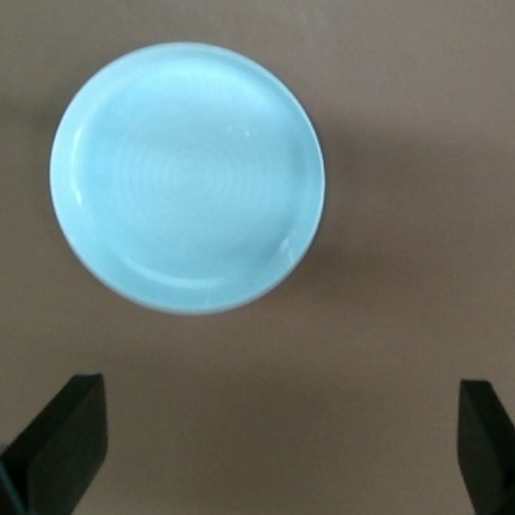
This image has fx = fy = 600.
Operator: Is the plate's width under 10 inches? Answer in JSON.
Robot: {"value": true}
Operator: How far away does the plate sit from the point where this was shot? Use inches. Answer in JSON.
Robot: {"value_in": 17}
